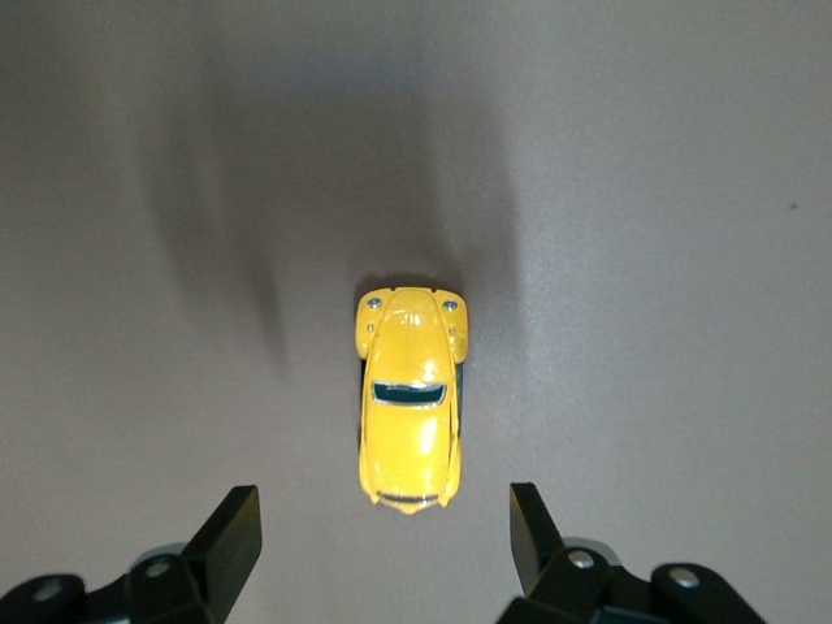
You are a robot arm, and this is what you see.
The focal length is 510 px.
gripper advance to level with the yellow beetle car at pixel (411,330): 3.5 centimeters.
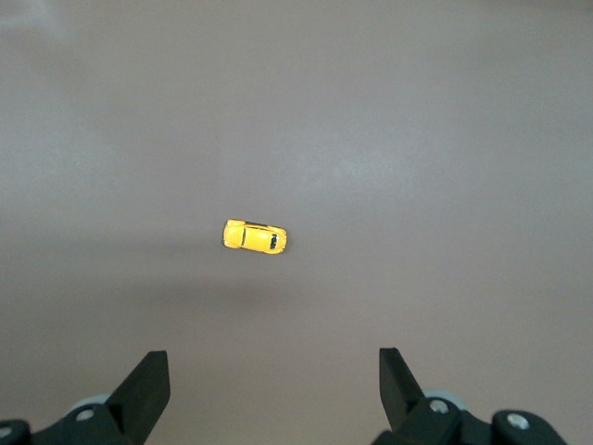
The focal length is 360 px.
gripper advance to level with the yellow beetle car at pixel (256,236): 42.1 centimeters.
